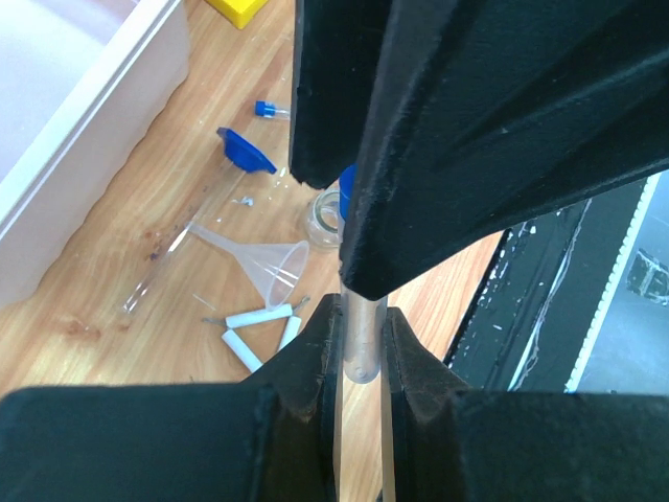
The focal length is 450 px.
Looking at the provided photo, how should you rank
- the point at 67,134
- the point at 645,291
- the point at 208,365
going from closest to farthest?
1. the point at 67,134
2. the point at 208,365
3. the point at 645,291

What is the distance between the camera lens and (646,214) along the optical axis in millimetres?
459

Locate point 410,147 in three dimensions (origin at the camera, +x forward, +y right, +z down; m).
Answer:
(0.066, 0.011, -0.015)

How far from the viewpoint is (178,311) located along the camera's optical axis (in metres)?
0.385

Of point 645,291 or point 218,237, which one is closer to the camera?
point 218,237

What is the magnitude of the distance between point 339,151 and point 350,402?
0.324m

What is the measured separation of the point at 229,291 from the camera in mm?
393

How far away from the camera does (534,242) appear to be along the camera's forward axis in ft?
1.438

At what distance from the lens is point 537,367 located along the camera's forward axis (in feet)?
1.375

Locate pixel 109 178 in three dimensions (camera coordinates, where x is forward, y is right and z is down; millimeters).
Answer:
(372, -179, -58)

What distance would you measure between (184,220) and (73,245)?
8.8 centimetres

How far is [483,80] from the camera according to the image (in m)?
0.060

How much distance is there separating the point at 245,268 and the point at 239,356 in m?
0.073

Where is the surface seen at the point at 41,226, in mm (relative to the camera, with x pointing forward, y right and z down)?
(302, -188, -16)

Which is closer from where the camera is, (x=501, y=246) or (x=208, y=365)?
(x=208, y=365)

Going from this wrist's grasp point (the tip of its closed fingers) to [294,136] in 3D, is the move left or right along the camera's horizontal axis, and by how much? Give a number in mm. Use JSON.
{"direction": "left", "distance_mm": 19}

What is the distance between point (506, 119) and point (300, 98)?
49mm

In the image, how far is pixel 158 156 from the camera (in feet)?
1.304

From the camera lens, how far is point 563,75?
6.2 cm

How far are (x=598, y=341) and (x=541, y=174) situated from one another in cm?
43.2

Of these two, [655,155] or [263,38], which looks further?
[263,38]

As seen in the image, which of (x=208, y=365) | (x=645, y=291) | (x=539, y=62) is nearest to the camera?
(x=539, y=62)

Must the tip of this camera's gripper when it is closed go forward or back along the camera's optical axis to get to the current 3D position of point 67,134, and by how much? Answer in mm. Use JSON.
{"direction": "forward", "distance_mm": 100}

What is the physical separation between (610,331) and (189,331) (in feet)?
1.327

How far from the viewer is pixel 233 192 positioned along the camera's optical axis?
0.403 meters

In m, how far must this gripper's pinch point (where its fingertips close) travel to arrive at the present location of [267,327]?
0.255

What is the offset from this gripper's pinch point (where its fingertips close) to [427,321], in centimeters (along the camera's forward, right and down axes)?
(26.4, 7.6, 4.5)
